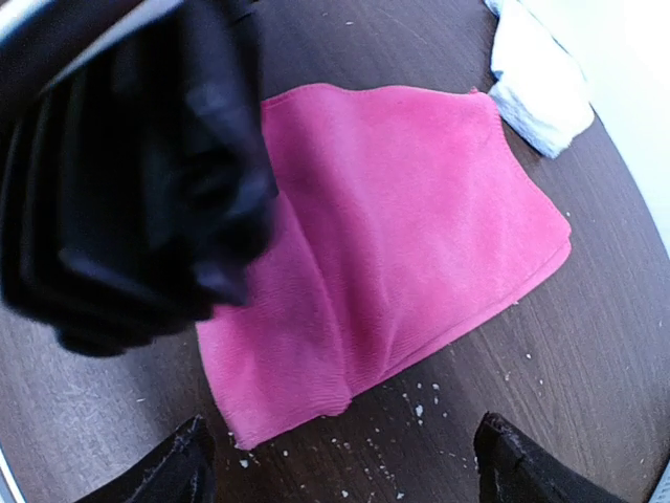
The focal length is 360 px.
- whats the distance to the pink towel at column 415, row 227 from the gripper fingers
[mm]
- approx 110mm
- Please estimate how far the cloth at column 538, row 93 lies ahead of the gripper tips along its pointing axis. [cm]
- 23.1cm along the approach axis.
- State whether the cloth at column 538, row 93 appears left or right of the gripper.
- Right!
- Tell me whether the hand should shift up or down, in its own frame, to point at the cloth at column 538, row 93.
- Move up.
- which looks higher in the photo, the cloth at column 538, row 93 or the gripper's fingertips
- The cloth at column 538, row 93 is higher in the photo.
